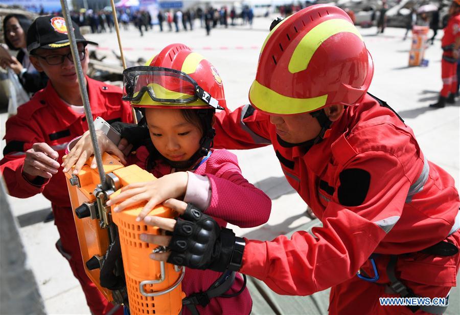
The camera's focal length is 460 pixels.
[request] How wide is the black fingerless glove located at (204, 243), so I know how far to open the claw (centimeters)?
[reply] 9.1
[request] Ignore everything else; how wide is the red firefighter helmet located at (311, 63) (centimeters)?
[reply] 20.8
[request] How big is the girl's sleeve cuff located at (198, 191) along its longest side (centimeters)?
[reply] 7.3
[request] If you stretched a string from the red firefighter helmet located at (311, 63) straight to the black baseball cap located at (51, 34), how long would it be (centimeters)?
[reply] 87.2
